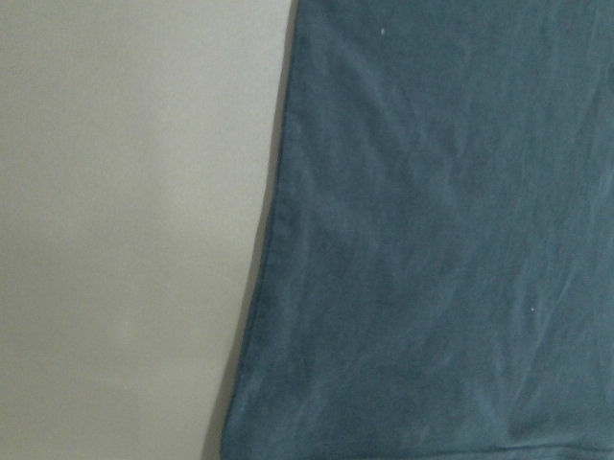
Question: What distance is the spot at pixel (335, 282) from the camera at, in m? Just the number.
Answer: 0.191

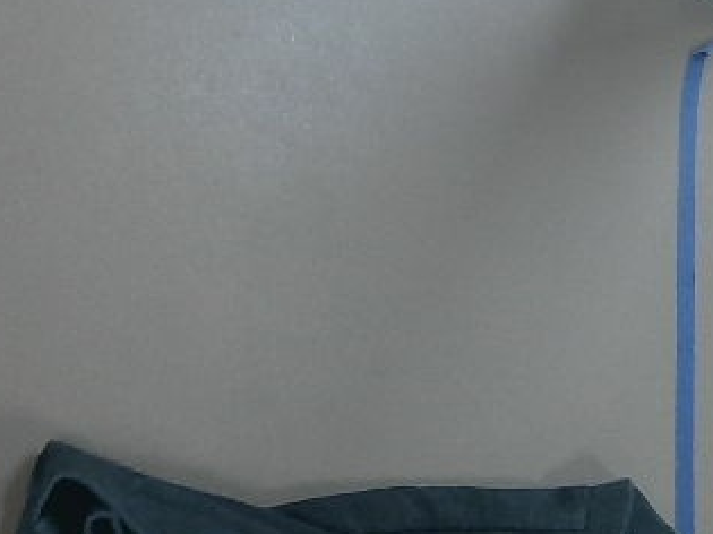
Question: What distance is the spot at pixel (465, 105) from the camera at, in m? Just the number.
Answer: 0.396

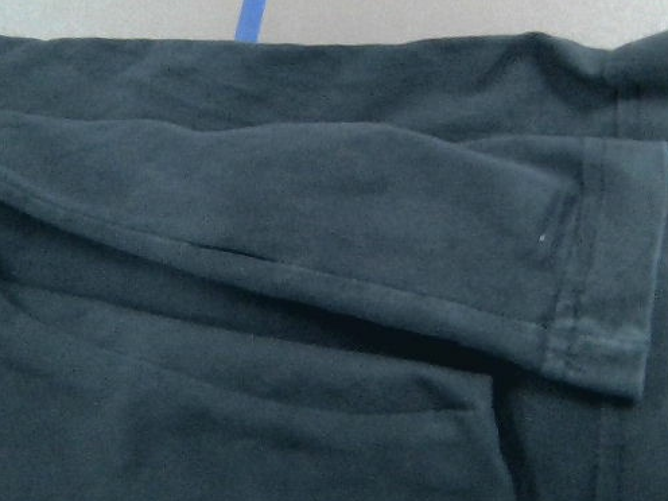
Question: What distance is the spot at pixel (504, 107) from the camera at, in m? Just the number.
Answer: 0.204

